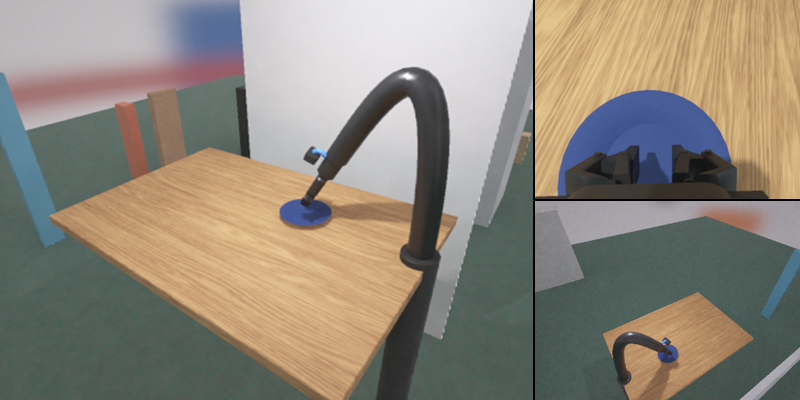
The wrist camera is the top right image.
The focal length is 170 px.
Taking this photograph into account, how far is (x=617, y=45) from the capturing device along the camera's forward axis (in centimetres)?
22.4

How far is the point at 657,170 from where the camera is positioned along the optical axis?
158 mm

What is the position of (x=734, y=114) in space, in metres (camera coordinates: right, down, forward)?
(0.076, 0.017, 0.191)

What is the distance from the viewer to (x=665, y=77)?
20.8 cm

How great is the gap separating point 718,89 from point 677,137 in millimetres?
79

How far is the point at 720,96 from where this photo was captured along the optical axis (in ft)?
0.66

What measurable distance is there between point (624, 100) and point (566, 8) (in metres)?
0.18

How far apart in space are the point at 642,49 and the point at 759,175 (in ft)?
0.65

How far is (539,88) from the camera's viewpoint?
0.627 ft

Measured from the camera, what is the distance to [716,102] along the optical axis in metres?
0.20

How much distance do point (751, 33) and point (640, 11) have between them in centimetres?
16.6

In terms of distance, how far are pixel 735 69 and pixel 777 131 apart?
0.09 meters

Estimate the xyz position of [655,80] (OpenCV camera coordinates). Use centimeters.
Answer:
(-1.4, -2.3, 20.5)

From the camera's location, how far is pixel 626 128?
172 mm

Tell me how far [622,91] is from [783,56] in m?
0.22

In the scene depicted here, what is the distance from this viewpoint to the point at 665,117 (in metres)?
0.18

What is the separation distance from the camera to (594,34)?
22.9 cm

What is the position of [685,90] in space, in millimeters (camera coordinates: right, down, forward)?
(22, -11, 201)
